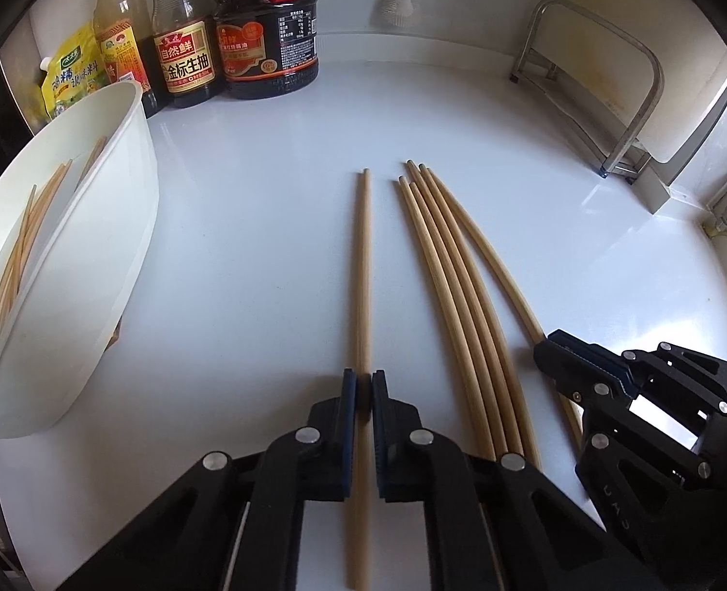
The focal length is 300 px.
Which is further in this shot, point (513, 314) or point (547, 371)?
point (513, 314)

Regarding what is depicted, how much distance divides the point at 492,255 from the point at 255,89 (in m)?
0.26

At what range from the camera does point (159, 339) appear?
0.13 m

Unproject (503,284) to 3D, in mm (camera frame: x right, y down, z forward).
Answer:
(79, -6, 154)

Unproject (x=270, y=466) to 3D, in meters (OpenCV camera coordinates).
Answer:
(-0.024, 0.043, 0.063)

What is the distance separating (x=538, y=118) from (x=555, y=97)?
0.210ft

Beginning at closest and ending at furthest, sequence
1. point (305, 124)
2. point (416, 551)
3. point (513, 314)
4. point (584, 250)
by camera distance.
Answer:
point (416, 551) < point (513, 314) < point (584, 250) < point (305, 124)

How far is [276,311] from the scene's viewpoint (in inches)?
5.51

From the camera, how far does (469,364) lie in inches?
5.08

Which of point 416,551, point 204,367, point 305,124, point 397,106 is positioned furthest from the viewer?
point 397,106

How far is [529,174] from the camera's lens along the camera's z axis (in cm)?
20.4

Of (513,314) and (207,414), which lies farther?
(513,314)

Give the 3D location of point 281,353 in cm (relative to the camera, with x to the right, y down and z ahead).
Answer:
(-3.8, 2.7, 13.1)

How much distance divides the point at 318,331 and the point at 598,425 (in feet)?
0.42

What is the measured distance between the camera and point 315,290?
0.15m

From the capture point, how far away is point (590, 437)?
0.240ft

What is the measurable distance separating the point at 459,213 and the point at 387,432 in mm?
139

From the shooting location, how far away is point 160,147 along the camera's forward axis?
0.20 meters

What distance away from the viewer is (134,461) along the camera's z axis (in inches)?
3.89

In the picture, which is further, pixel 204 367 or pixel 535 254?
pixel 535 254

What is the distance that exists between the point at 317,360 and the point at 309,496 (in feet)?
0.23

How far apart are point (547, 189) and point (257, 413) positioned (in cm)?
25.6

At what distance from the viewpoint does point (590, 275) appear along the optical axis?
165 mm
